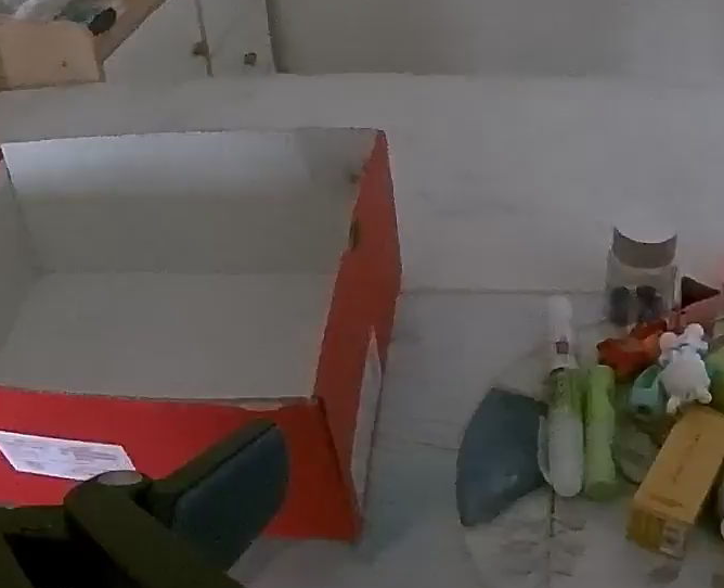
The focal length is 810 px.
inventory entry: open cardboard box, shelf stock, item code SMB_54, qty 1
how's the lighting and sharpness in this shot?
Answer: dim and a bit soft
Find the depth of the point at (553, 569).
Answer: approx. 35.8 centimetres
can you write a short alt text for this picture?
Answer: an empty open box sits on a pale surface next to a cluster of small colorful items, with dark gripper fingers in view.
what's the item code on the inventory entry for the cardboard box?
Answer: the item code is SMB_54.
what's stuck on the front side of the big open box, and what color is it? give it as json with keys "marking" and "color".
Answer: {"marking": "printed label", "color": "white"}
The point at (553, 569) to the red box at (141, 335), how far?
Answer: approx. 29.8 centimetres
